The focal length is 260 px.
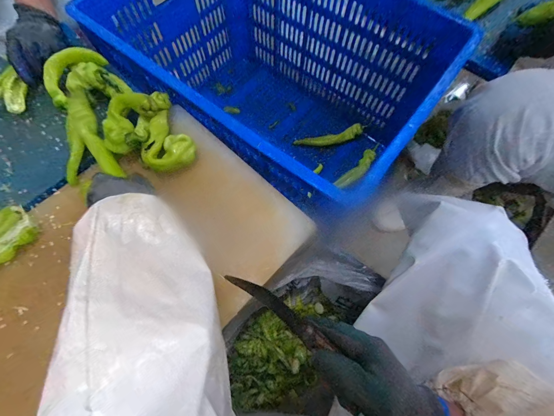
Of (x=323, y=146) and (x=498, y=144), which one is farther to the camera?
(x=323, y=146)

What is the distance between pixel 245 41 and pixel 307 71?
0.235 metres

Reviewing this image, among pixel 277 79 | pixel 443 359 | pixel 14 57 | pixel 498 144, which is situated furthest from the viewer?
pixel 277 79

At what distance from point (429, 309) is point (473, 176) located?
0.315 m

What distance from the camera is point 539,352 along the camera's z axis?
11.10 inches

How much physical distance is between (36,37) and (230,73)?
0.524m

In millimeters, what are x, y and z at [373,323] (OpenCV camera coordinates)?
(139, 166, 377)

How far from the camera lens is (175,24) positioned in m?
0.697

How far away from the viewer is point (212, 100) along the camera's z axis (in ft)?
2.926

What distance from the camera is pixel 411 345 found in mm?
340

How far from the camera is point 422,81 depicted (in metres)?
0.654

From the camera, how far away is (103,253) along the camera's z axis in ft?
0.790

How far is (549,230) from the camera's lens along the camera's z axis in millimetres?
783

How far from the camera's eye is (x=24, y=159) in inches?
17.88

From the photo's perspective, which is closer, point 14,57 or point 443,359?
point 443,359

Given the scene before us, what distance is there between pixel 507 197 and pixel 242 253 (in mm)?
820

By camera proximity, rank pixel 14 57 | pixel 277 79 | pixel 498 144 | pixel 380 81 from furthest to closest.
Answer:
pixel 277 79
pixel 380 81
pixel 14 57
pixel 498 144

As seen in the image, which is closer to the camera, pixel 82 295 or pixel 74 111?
pixel 82 295

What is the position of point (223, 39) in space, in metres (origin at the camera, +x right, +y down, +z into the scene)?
(-0.174, -0.546, 0.848)

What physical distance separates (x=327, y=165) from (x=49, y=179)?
0.702 m

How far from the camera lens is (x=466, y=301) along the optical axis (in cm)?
30.5

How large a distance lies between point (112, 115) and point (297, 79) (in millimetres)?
627

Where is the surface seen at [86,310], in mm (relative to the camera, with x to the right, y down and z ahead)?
(-143, 77, 197)
